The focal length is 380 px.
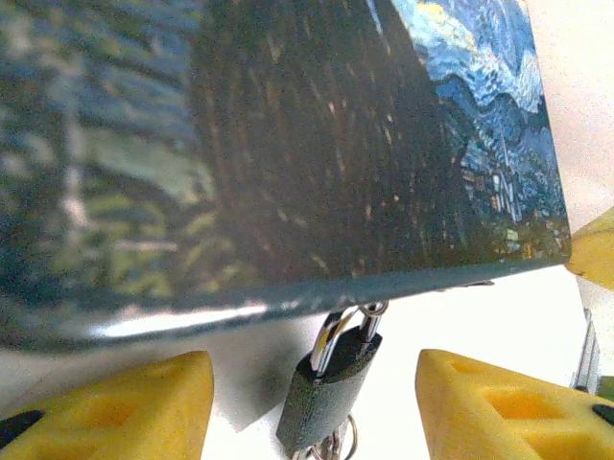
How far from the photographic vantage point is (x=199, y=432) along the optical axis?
8.5 cm

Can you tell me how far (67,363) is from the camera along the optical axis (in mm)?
81

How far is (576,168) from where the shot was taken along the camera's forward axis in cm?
57.7

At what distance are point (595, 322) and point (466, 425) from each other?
707mm

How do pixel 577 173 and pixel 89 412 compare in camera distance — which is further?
pixel 577 173

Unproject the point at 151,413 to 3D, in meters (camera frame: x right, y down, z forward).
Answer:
(-0.027, 0.032, 0.064)

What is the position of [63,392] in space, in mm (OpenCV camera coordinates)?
(-52, 35, 80)

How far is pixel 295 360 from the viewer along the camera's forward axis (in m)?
0.129

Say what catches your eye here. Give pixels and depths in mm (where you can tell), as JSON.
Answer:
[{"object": "padlock", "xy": [331, 388], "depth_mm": 102}, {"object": "painted blue tin", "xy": [288, 144]}]

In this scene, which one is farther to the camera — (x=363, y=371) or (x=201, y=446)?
(x=363, y=371)

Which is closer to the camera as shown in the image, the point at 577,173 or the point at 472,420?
the point at 472,420

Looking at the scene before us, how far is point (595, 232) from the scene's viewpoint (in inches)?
5.81

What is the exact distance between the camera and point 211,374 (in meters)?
0.094

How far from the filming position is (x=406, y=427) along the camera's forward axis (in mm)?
172

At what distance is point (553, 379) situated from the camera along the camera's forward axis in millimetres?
377

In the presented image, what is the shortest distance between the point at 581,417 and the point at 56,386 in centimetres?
9.9

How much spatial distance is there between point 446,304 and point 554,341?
0.891ft

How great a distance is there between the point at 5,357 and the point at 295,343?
81 millimetres
